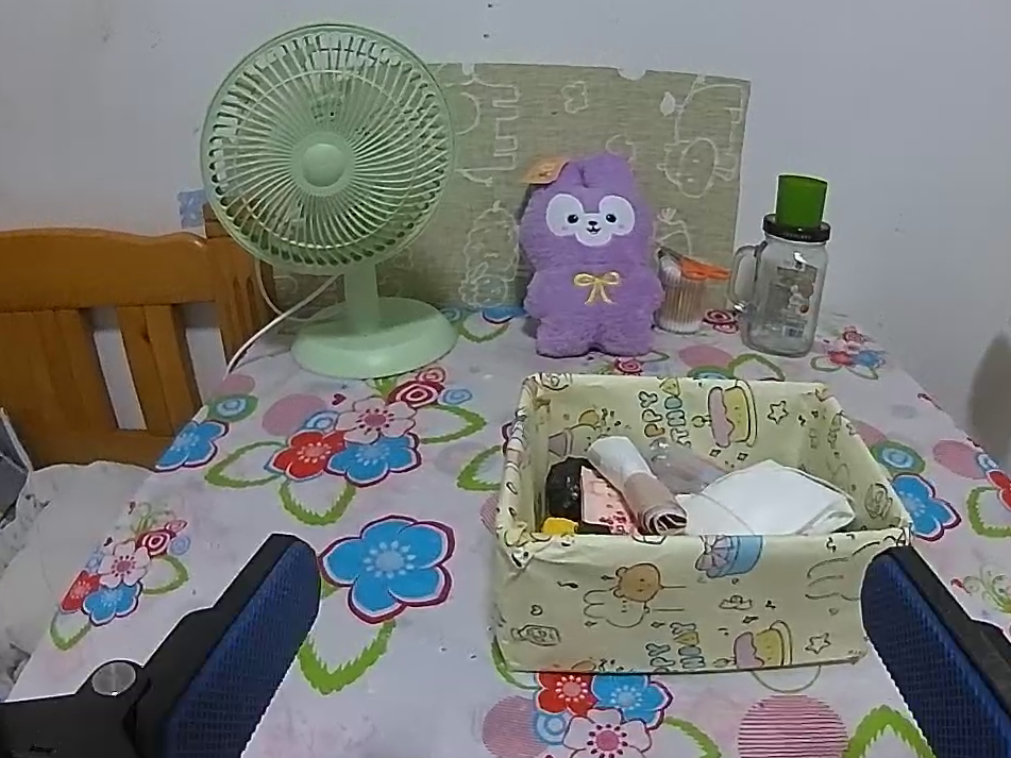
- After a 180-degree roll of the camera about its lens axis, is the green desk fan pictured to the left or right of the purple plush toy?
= right
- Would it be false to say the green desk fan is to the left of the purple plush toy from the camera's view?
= no
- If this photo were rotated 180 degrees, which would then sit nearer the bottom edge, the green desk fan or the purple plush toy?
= the green desk fan
